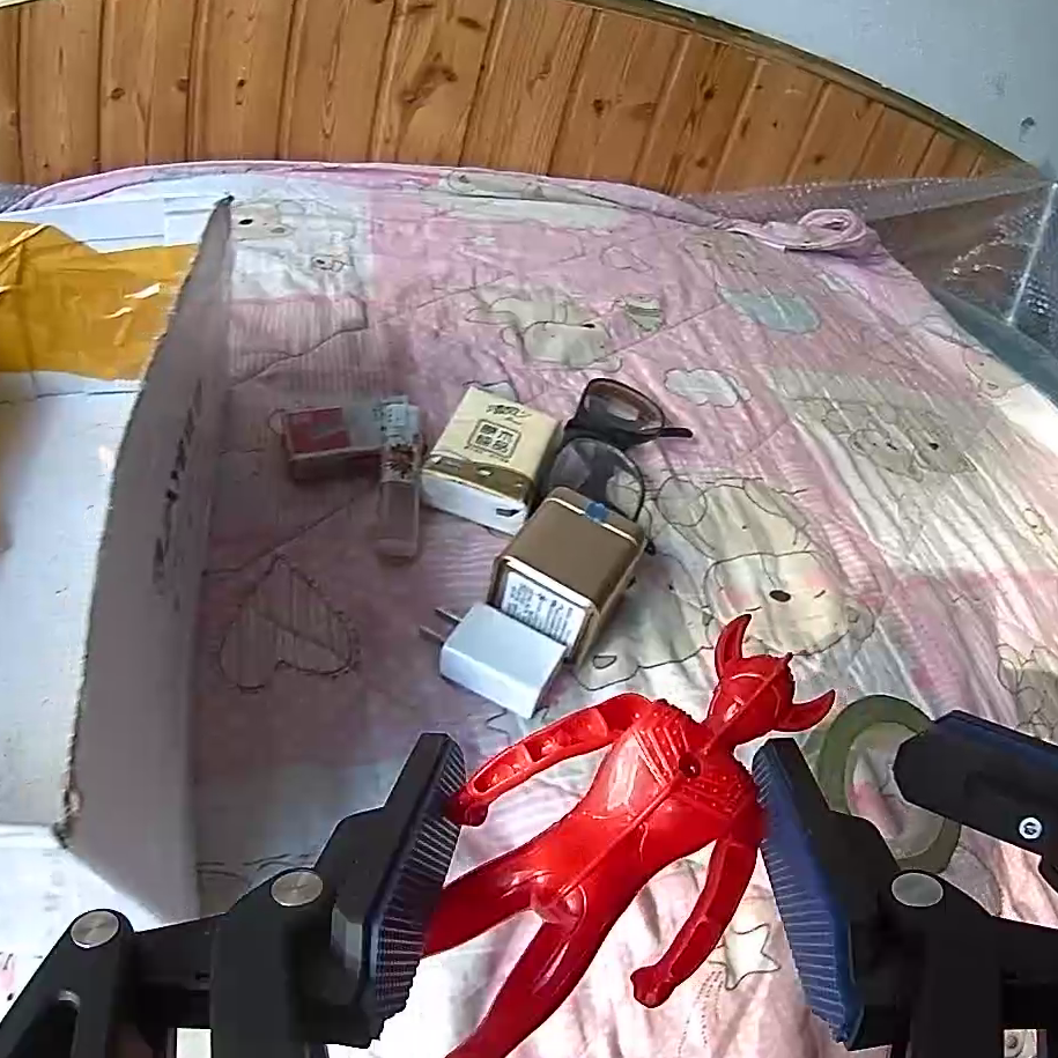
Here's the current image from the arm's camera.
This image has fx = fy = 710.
The true width of the box at <481, 470> is 53 millimeters.
